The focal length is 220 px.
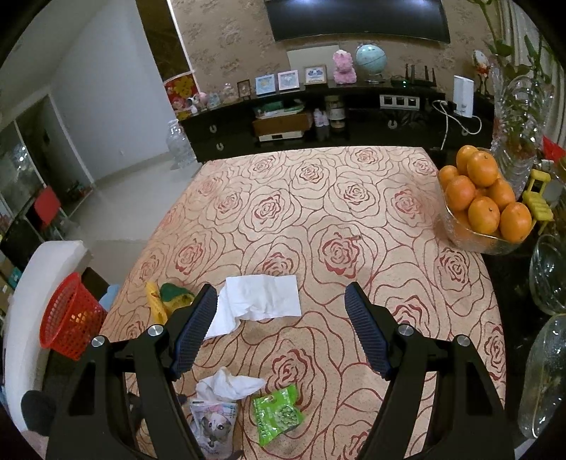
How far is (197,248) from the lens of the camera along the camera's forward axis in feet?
1.242

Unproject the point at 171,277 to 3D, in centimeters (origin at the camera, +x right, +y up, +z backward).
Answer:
(-19.2, -7.8, -34.1)

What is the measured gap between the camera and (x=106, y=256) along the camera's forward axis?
1.169m

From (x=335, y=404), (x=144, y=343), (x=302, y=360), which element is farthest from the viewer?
(x=302, y=360)

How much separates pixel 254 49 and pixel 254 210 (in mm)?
1533

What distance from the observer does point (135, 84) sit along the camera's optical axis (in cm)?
144.0

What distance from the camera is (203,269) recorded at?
34.0 centimetres

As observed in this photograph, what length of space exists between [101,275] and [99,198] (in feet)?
5.865

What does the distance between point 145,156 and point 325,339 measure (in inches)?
109.34

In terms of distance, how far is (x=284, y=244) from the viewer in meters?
0.341

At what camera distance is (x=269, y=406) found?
0.168 m

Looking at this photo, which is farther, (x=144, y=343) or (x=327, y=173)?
(x=327, y=173)

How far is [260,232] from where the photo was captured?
37.2 centimetres

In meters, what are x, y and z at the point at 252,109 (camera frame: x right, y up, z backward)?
(-0.184, 0.797, -1.242)

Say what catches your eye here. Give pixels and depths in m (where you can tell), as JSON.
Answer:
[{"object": "red basket", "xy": [71, 318]}, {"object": "white cushioned bench", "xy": [39, 269]}, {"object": "napkin", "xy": [262, 297], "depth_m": 0.250}, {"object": "dark TV cabinet", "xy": [318, 117], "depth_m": 1.323}]

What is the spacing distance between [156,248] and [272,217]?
0.836ft

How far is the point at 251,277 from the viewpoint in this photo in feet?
0.894

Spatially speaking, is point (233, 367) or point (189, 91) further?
point (189, 91)
